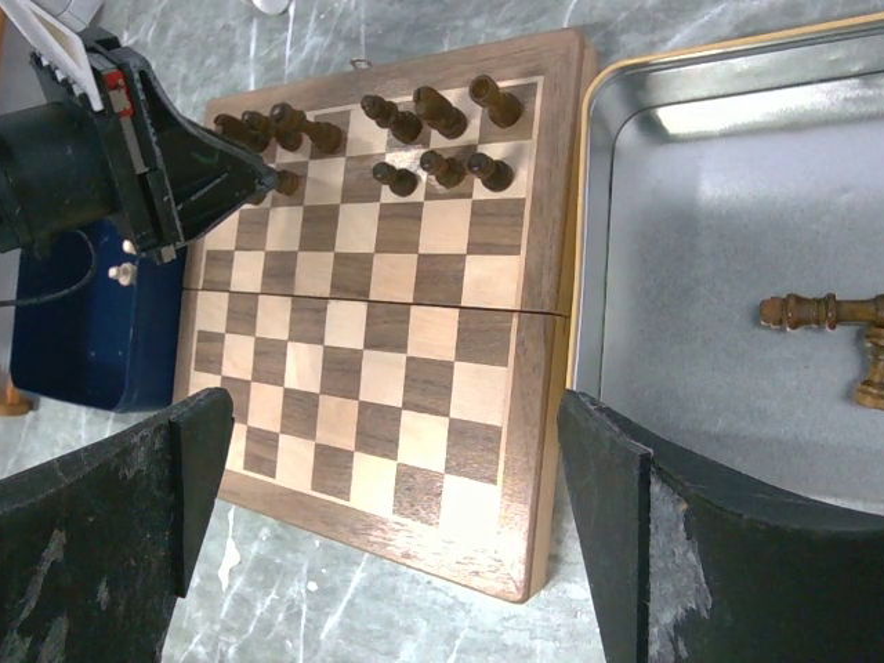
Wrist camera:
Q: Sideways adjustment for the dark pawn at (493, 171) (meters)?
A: 0.043 meters to the right
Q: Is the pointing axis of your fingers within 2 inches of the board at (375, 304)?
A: no
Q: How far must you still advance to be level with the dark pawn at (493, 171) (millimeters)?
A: 168 millimeters
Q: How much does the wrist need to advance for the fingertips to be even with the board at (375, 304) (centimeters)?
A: 15.5 centimeters
